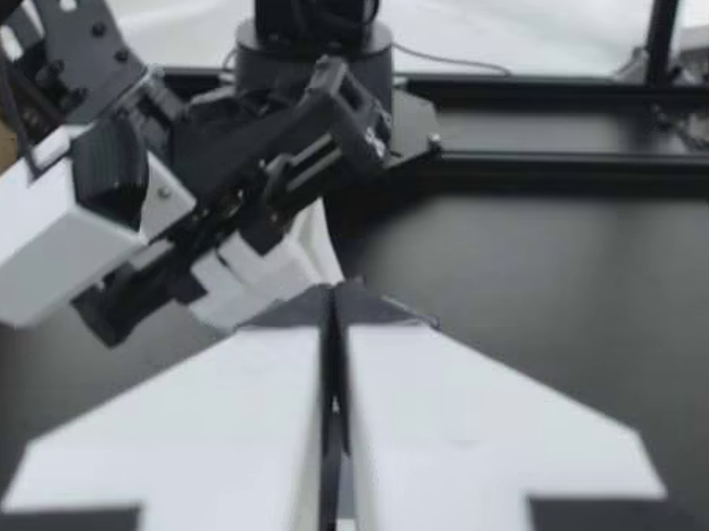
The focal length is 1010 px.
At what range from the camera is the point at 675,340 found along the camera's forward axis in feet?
1.977

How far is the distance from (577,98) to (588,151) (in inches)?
4.26

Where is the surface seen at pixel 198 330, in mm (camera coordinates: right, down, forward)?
(-92, 39, 595)

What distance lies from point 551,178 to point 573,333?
0.664 feet

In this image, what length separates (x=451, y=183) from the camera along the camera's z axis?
0.764 metres

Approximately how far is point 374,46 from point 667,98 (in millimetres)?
322

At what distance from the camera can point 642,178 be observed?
0.775 m

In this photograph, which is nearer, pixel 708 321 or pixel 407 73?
pixel 708 321

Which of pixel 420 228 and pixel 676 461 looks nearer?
pixel 676 461

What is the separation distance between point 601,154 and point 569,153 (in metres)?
0.024

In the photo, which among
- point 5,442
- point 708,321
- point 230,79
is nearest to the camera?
point 5,442

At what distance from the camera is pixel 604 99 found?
0.905m

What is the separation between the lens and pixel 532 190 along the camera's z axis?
0.757m

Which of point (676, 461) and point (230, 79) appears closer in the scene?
point (676, 461)

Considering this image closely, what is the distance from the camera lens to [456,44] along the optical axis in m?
0.994

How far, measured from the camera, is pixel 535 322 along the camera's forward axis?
61.3 cm

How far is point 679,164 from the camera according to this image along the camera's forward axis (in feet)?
2.534

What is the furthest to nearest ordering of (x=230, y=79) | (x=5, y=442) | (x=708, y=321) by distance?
(x=230, y=79) → (x=708, y=321) → (x=5, y=442)

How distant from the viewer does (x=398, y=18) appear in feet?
3.416

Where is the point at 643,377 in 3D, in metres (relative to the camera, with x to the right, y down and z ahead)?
(0.164, 0.064, 0.571)

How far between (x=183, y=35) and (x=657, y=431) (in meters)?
0.674

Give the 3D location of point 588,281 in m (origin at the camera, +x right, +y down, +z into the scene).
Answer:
(0.152, 0.011, 0.653)

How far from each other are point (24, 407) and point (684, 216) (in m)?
0.474
